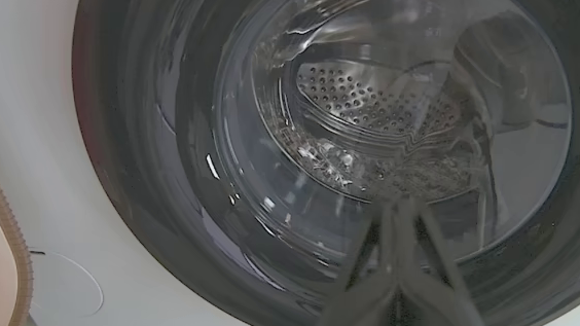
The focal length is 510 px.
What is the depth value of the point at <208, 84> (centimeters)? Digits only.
41.0
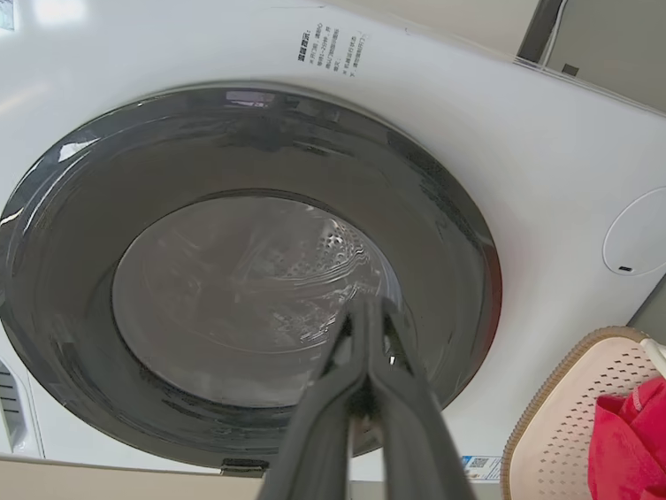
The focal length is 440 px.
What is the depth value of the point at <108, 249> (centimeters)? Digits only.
36.7
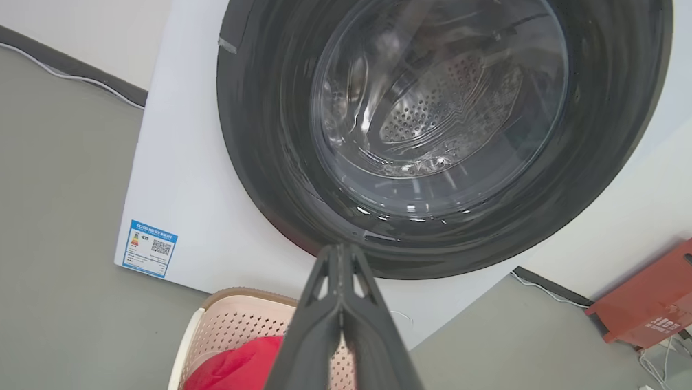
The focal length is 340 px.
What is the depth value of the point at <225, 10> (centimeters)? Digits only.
31.5
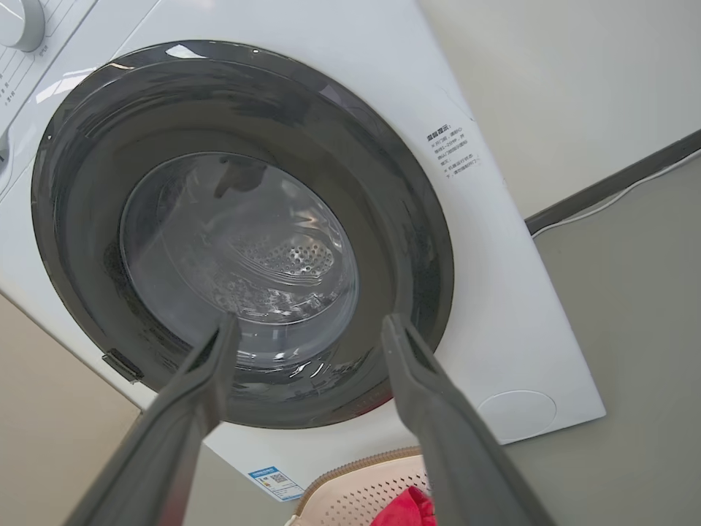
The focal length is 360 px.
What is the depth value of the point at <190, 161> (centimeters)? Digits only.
34.9
